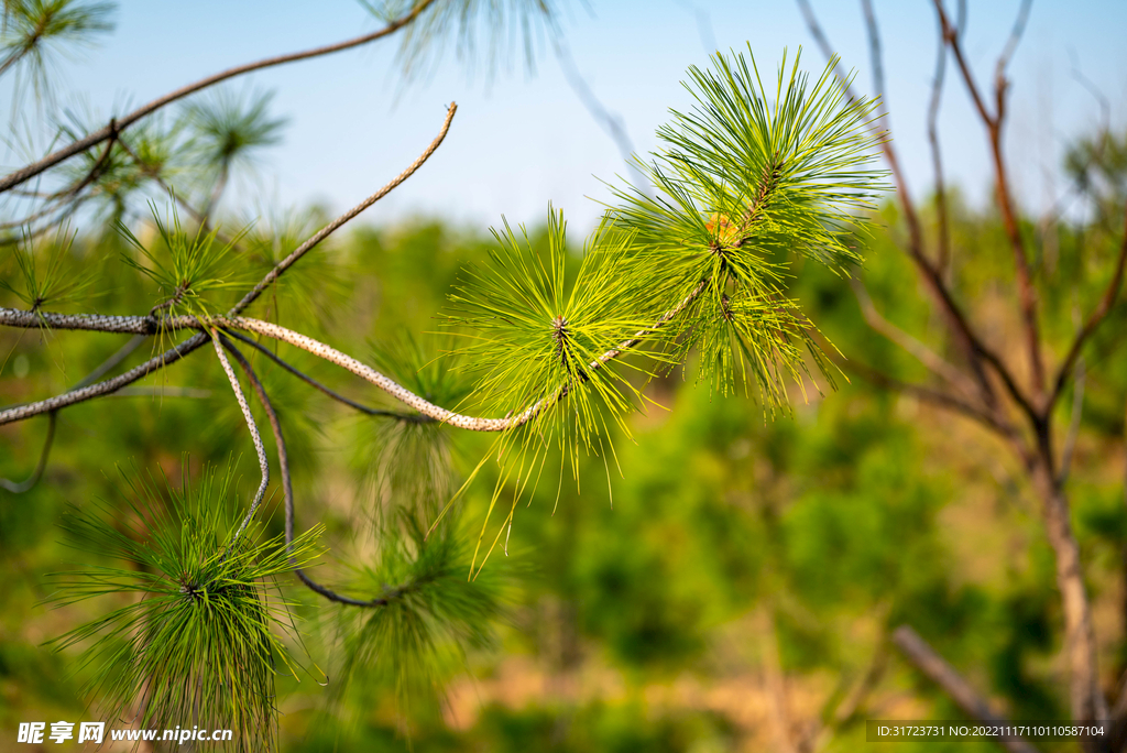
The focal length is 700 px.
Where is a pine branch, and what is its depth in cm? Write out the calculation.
Position in the image: (252, 436)
Edges: (212, 328), (248, 524)
Span in pixels = √((248 - 212)² + (524 - 328)²) = 199 px
Real span ≈ 14.5 cm
Distance from the camera = focal length × real span / span in pixels = 700 × 14.5 / 199 = 51.0 cm
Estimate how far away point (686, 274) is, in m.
0.520
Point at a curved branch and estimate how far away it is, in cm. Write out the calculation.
Position in the image: (288, 495)
Edges: (221, 335), (361, 606)
Span in pixels = √((361 - 221)² + (606 - 335)²) = 305 px
Real span ≈ 23.8 cm
Distance from the camera = focal length × real span / span in pixels = 700 × 23.8 / 305 = 54.6 cm
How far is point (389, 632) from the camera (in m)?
0.725
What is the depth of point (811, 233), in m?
0.503
